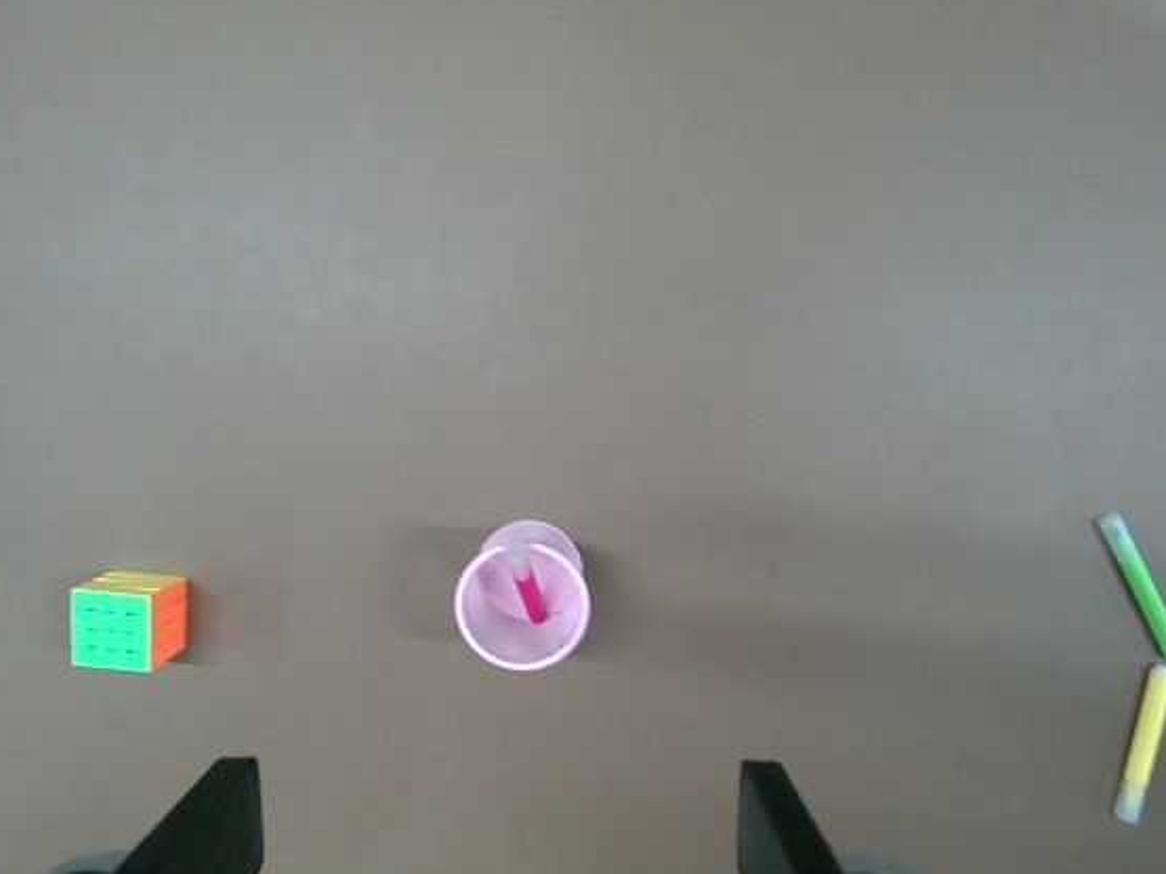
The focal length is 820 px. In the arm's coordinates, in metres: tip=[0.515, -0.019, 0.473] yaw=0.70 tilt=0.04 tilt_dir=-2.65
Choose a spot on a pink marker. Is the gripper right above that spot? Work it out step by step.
Pink marker: pixel (532, 597)
Spot straight below the gripper: (565, 534)
Offset right in the image ≈ -0.023 m
Offset up in the image ≈ -0.040 m
Image right, in the arm's axes = (cos(yaw), sin(yaw)) = (cos(0.70), sin(0.70)) = (0.765, 0.644)
Image up, in the arm's axes = (-sin(yaw), cos(yaw)) = (-0.644, 0.765)
Move = offset right × image right + offset up × image up = -0.023 × (0.765, 0.644) + (-0.040) × (-0.644, 0.765) = (0.008, -0.045) m
New position = tip + move = (0.515, -0.019) + (0.008, -0.045) = (0.523, -0.064) m
Distance to move = √(0.008² + (-0.045)²) = 0.046 m
Lined up (within 0.02 m)? 0.046 ≥ 0.02, so no
